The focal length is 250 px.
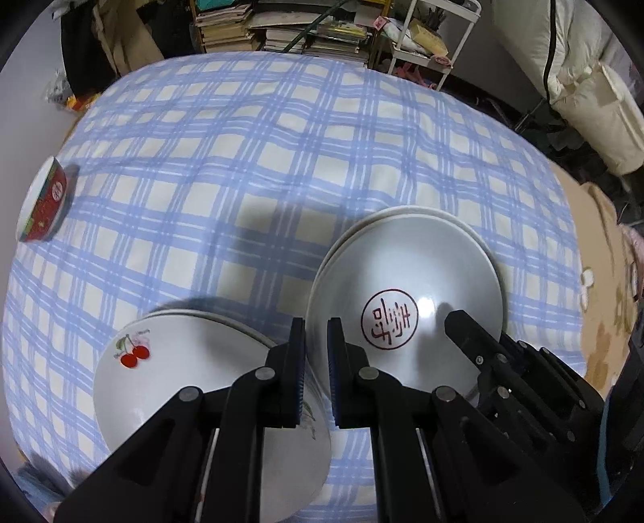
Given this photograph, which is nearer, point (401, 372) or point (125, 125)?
point (401, 372)

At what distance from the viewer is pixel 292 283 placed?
18.3 cm

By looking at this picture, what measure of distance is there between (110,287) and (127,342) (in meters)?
0.074

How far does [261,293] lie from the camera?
0.180 meters

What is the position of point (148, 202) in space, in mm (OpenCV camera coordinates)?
(-158, -55, 186)

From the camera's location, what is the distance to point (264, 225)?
190 millimetres

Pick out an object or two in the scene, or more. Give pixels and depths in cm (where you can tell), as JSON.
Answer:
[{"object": "seal plate", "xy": [407, 290], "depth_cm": 16.1}, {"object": "white rack", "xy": [435, 44]}, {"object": "cherry plate", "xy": [176, 359], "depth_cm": 14.3}, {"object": "red bowl", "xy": [46, 203]}]

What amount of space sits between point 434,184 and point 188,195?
0.751ft

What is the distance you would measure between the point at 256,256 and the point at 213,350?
0.077 m

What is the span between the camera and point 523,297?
0.193 m

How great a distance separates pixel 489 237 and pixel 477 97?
1252 millimetres

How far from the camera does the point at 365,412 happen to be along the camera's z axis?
0.065m

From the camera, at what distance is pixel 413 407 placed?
0.214 ft

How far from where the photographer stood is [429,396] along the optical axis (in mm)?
68

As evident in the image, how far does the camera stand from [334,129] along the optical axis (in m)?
0.225

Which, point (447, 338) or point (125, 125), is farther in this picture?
point (125, 125)

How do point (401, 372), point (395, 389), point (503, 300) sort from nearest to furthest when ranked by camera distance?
point (395, 389), point (503, 300), point (401, 372)

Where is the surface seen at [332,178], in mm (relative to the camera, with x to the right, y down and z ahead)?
(12, -72, 207)
